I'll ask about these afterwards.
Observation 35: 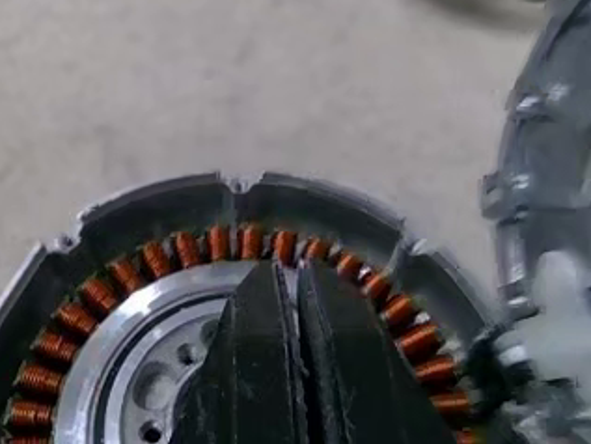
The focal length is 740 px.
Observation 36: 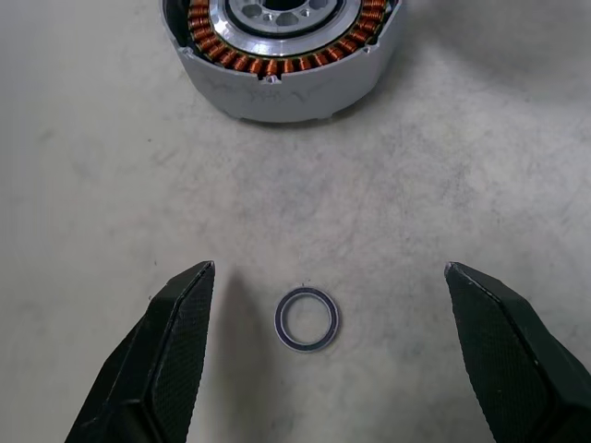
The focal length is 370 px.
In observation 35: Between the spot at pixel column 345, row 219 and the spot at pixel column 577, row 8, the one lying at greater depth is the spot at pixel column 345, row 219.
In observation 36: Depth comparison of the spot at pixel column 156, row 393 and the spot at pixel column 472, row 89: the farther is the spot at pixel column 472, row 89.
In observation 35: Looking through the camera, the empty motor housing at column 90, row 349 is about 13 centimetres away.
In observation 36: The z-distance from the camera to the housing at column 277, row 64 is 13 centimetres.
